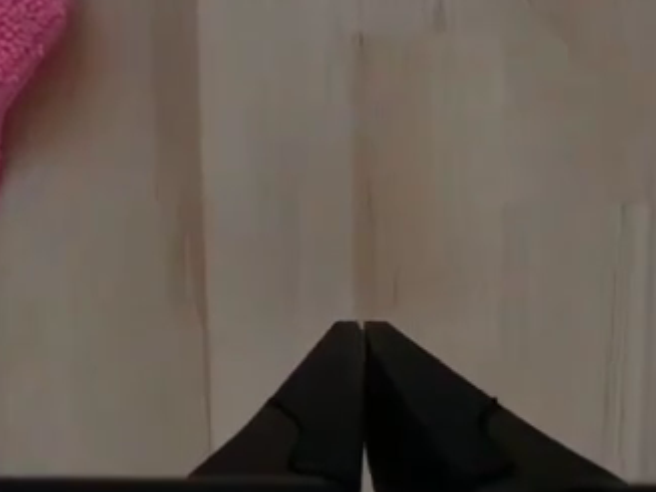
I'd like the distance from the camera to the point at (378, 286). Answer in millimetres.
about 202 mm
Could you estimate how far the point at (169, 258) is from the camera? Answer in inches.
about 7.8 in
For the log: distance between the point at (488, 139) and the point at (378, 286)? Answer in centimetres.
about 5.6 cm
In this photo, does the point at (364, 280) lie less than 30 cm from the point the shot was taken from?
yes
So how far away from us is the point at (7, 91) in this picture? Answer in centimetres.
about 16.0 cm
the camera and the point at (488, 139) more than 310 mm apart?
no
